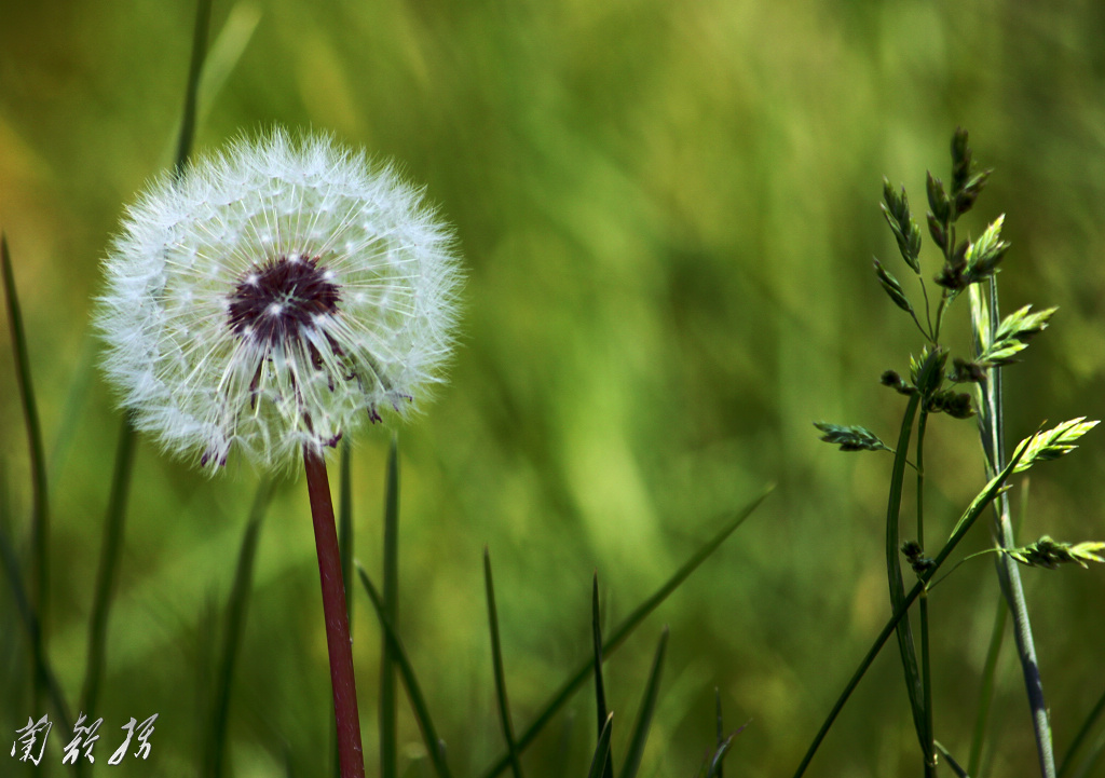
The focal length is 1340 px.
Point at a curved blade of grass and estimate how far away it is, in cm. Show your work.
Position in the image: (896, 568)
Edges: (923, 750), (926, 363)
Span in the image = √((926 − 923)² + (750 − 363)²) = 387 px
Actual span ≈ 4.1 cm
Depth = focal length × actual span ÷ span in the image = 1340 × 4.1 ÷ 387 = 14.2 cm
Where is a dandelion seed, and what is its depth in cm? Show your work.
Position in the image: (275, 303)
Edges: (106, 366), (448, 236)
Span in the image = √((448 − 106)² + (366 − 236)²) = 366 px
Actual span ≈ 4.8 cm
Depth = focal length × actual span ÷ span in the image = 1340 × 4.8 ÷ 366 = 17.6 cm
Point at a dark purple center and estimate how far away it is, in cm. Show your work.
Position in the image: (282, 300)
Edges: (230, 323), (331, 281)
Span in the image = √((331 − 230)² + (323 − 281)²) = 109 px
Actual span ≈ 1.4 cm
Depth = focal length × actual span ÷ span in the image = 1340 × 1.4 ÷ 109 = 17.2 cm
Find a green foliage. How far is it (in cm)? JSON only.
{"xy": [850, 438], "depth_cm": 14.1}
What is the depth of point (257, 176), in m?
0.186
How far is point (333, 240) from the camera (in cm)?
18.0
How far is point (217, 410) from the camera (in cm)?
17.0
